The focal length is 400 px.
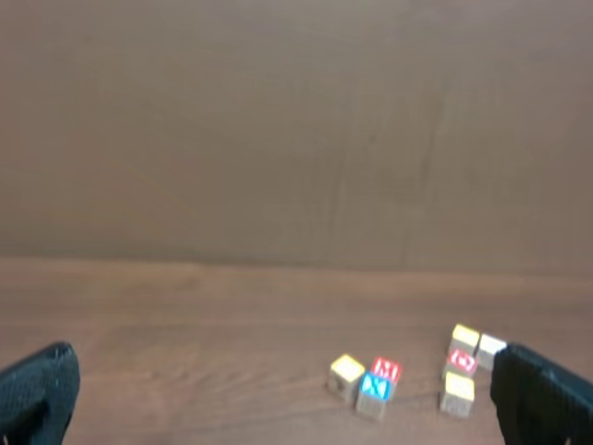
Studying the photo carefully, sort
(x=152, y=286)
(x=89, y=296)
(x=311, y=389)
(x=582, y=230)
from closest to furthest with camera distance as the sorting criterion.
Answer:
(x=311, y=389), (x=89, y=296), (x=152, y=286), (x=582, y=230)

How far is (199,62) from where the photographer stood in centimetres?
56.9

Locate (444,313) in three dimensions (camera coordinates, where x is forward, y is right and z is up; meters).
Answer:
(0.634, 0.230, -0.142)

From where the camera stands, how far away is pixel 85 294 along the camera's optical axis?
0.580 meters

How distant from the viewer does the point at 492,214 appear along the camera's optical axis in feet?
2.371

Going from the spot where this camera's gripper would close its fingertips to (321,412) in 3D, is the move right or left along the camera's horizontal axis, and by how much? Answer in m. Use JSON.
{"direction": "right", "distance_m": 0.032}

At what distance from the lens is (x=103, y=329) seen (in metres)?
0.517

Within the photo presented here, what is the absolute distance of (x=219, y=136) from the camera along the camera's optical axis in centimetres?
61.7

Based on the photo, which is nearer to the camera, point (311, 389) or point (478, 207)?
point (311, 389)

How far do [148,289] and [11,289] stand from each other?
0.197m

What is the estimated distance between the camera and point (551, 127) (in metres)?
0.666

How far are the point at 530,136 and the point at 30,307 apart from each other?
2.651 feet

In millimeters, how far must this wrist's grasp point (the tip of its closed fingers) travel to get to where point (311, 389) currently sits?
405

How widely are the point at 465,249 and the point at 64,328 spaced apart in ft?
2.172

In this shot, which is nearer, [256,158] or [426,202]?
[256,158]

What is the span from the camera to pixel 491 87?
2.055 ft

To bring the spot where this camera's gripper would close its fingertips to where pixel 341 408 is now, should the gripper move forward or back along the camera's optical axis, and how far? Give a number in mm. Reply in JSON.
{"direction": "forward", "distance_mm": 353}

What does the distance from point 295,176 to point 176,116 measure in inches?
8.13

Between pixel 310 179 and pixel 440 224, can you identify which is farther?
pixel 440 224

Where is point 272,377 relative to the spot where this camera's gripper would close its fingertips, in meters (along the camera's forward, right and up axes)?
(0.382, -0.024, -0.151)

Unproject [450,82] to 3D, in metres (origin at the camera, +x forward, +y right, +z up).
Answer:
(0.615, 0.233, 0.213)

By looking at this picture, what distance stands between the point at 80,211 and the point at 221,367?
0.371 metres

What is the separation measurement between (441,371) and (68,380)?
0.513 m

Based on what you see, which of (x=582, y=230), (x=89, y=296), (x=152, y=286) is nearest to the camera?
(x=89, y=296)

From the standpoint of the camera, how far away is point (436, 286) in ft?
2.310

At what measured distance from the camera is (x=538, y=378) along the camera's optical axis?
8.0 centimetres

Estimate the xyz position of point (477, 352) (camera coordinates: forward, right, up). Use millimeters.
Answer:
(530, 236, -170)
